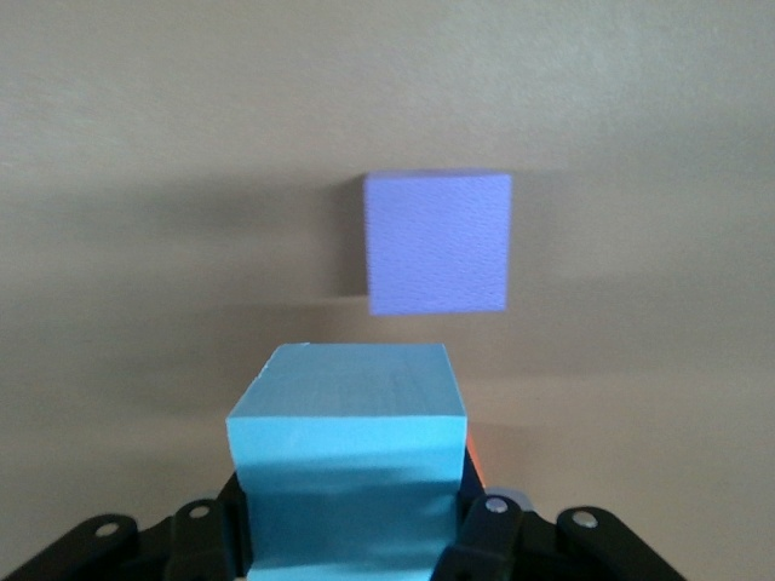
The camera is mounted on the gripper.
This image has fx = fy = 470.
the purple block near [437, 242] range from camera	19.4 cm
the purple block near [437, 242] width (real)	5.9 cm
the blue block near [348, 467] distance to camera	12.1 cm
